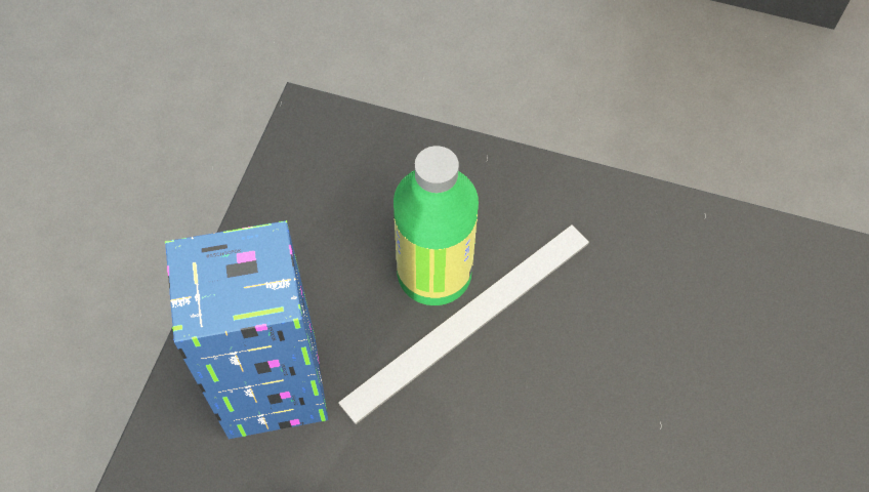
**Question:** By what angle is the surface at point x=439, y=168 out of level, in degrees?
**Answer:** 0°

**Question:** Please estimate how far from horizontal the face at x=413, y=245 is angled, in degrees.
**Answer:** 90°

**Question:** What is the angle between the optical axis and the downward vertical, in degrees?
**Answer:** 28°

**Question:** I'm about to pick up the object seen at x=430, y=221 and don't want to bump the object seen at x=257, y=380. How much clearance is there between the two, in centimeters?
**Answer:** 8.1 centimetres

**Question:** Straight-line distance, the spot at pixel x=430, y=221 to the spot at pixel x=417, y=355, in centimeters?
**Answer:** 13.3 centimetres

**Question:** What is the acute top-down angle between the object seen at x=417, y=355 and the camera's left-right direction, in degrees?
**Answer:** 40°

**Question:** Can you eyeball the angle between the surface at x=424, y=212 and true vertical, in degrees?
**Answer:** 29°

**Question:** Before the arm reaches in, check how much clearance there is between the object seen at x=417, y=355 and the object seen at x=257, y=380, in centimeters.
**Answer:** 1.0 centimetres

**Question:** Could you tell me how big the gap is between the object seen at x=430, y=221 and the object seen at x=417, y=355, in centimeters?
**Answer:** 1.0 centimetres

